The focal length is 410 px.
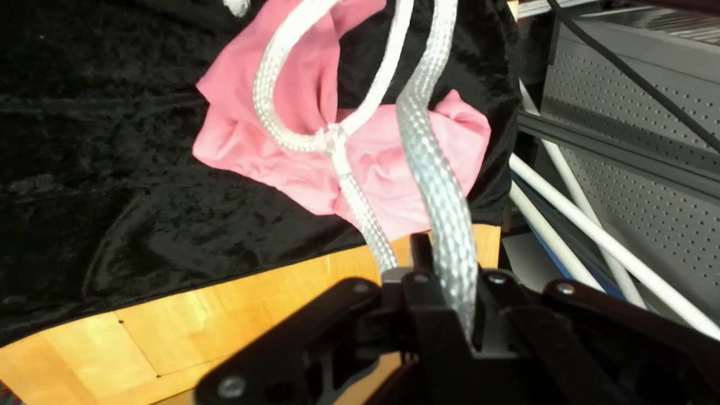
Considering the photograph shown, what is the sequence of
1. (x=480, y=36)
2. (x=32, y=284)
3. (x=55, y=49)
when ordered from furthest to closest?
1. (x=32, y=284)
2. (x=480, y=36)
3. (x=55, y=49)

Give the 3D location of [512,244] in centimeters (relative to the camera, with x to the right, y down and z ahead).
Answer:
(56.7, 15.1, 155.9)

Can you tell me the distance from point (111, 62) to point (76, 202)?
0.13 metres

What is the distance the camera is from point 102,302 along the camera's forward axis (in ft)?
1.38

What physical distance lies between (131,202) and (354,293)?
335mm

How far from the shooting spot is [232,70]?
0.29m

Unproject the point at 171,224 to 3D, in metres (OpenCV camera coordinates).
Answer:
(-0.184, 0.018, 0.400)

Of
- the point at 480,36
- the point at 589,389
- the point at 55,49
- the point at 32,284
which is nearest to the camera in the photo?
the point at 589,389

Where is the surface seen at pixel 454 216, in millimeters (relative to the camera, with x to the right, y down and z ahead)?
(28, 3, 127)

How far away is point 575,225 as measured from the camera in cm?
103.1

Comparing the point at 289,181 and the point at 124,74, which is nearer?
the point at 124,74

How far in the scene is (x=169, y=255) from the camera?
1.366 ft

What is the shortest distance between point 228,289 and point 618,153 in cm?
83.4

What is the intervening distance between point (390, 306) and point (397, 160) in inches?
10.56

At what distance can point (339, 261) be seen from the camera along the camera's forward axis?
18.78 inches

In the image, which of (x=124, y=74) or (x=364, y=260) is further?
(x=364, y=260)

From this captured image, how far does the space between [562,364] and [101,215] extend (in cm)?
40.7

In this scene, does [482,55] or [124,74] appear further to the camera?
[482,55]

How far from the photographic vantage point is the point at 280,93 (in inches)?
12.27

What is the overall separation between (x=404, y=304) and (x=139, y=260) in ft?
1.24

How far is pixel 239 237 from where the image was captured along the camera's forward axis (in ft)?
1.40

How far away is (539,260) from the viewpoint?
1462 mm

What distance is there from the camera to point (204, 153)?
0.34 meters
